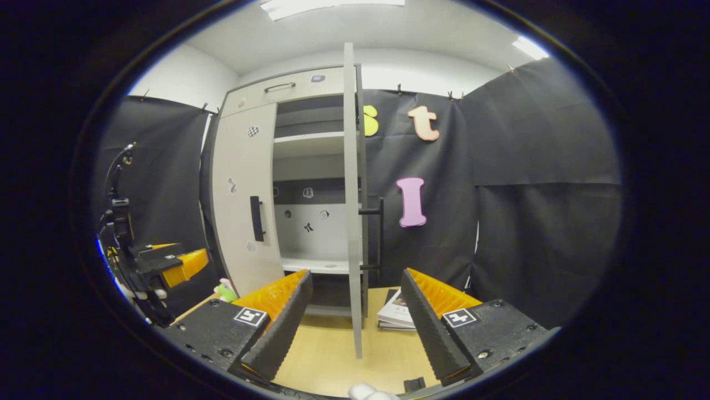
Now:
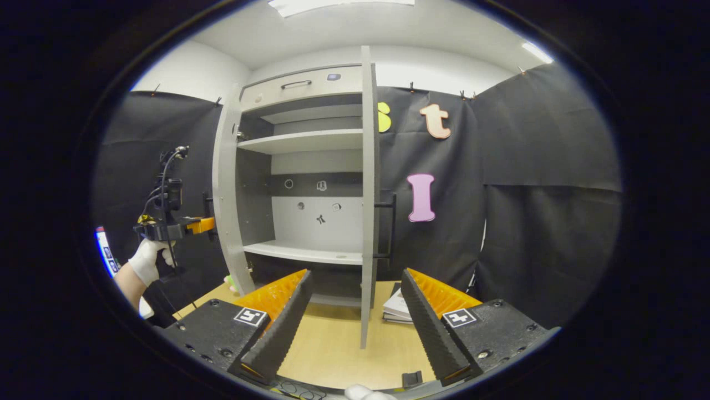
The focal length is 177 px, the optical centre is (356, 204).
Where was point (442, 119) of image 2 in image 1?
[431, 120]
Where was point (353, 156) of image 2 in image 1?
[339, 161]
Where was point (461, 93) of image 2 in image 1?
[449, 94]
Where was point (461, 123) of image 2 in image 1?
[449, 124]
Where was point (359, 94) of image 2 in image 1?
[341, 95]
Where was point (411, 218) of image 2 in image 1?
[402, 223]
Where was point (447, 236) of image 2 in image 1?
[440, 239]
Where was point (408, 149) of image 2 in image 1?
[396, 152]
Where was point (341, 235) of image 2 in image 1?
[330, 243]
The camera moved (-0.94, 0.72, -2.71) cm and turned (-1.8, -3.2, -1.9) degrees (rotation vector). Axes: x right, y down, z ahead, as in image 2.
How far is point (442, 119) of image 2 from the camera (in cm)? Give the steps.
In image 1: (431, 120)
Lens distortion: too large to triangulate
Estimated depth ≈ 97.3 cm
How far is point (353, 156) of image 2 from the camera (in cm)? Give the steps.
In image 1: (339, 161)
Lens distortion: small
With the camera's turn undone = (339, 161) rotated by (1.8, 3.2, 1.9) degrees = (350, 155)
Shift in x = 350 - 353 = -3 px, too small to triangulate
Estimated depth ≈ 80.3 cm
